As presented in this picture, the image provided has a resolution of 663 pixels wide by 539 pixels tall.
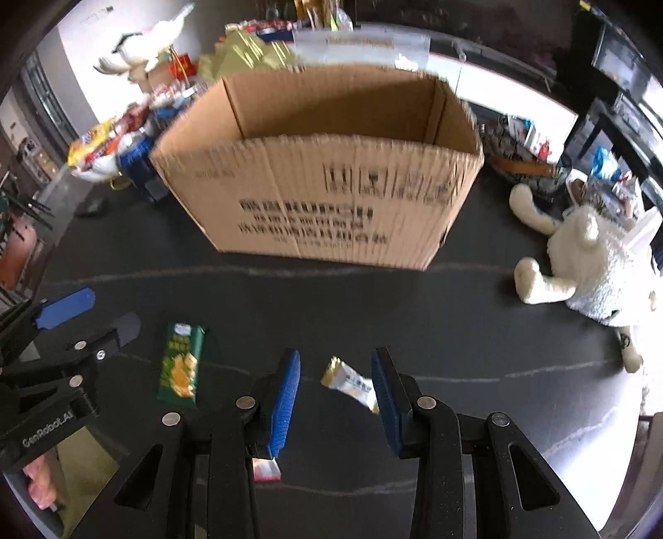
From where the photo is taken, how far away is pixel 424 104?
20.3 centimetres

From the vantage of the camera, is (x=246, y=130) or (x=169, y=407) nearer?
(x=169, y=407)

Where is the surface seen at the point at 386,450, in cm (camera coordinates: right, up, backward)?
(4.5, -14.5, -18.8)

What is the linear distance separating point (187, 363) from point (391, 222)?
0.23 metres

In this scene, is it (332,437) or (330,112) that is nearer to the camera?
(332,437)

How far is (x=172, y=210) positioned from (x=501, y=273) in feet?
1.48

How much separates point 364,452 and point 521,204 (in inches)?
13.71

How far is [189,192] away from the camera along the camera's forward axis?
0.17m

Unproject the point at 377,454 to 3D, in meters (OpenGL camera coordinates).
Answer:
(0.037, -0.148, -0.187)

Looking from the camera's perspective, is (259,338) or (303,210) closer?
(303,210)

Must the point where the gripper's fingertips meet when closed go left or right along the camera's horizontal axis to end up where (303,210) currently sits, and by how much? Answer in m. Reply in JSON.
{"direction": "left", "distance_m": 0.025}

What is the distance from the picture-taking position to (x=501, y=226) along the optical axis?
27.7cm

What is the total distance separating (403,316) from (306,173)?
15.7 cm

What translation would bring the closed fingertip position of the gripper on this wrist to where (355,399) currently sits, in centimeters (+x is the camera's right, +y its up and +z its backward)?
(1.6, -6.4, -7.9)

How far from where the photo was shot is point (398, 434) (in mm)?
69

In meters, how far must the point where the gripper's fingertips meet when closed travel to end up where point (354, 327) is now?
0.11

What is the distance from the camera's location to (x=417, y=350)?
0.22 meters

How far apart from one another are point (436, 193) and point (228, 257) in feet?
0.74

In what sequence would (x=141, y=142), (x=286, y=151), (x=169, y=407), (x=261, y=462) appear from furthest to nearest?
(x=141, y=142) > (x=169, y=407) > (x=261, y=462) > (x=286, y=151)

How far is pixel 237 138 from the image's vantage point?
0.855 feet

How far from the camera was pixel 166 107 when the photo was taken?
22.4 cm

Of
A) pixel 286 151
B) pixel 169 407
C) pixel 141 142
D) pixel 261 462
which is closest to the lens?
pixel 286 151

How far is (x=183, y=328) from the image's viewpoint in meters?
0.23

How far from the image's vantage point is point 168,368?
0.697ft

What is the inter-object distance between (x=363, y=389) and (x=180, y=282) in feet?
0.77

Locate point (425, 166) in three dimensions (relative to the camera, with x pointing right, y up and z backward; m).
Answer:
(0.051, 0.067, -0.127)

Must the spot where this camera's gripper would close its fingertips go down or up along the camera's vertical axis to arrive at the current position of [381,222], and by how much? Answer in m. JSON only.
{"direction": "up", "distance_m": 0.084}
